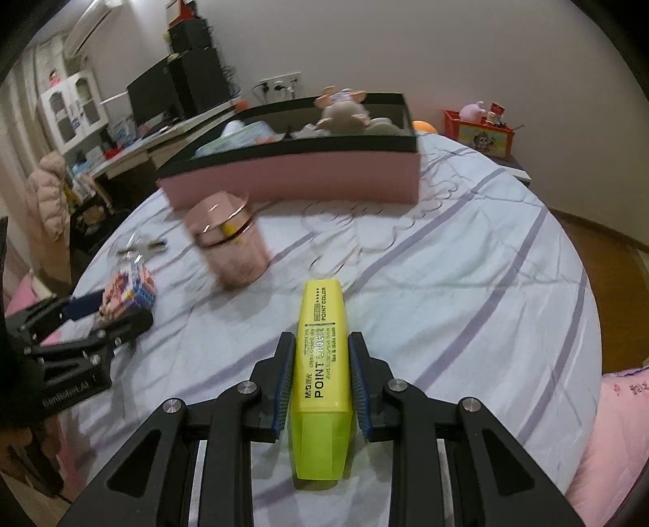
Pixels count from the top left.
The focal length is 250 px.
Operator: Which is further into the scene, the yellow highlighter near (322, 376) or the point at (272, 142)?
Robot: Probably the point at (272, 142).
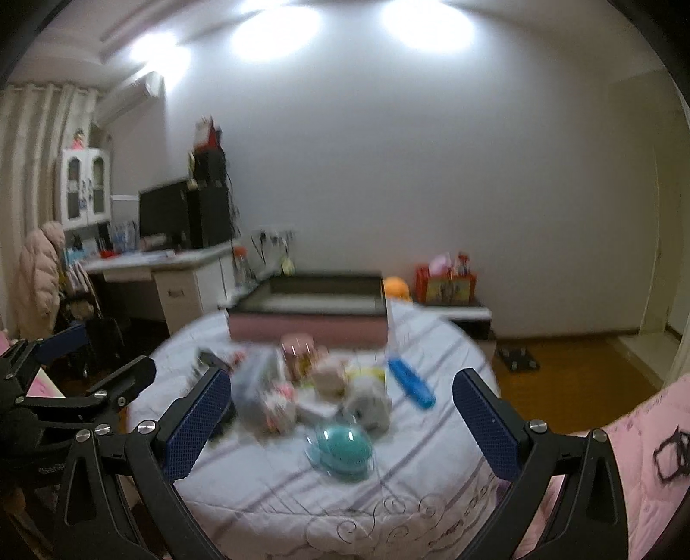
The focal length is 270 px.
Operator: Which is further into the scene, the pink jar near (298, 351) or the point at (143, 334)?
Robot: Probably the point at (143, 334).
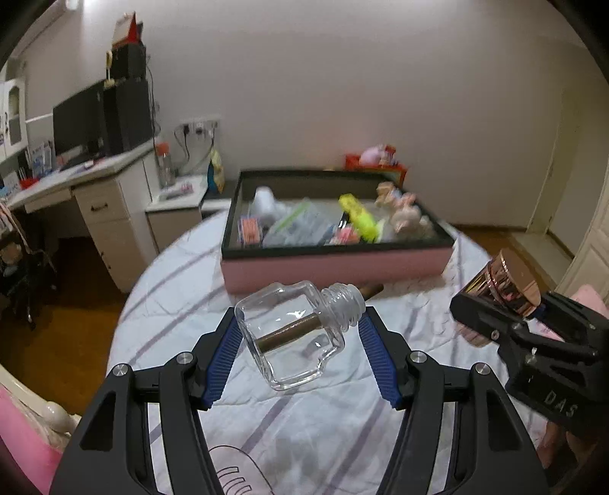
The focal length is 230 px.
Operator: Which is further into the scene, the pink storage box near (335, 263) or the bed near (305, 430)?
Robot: Probably the pink storage box.
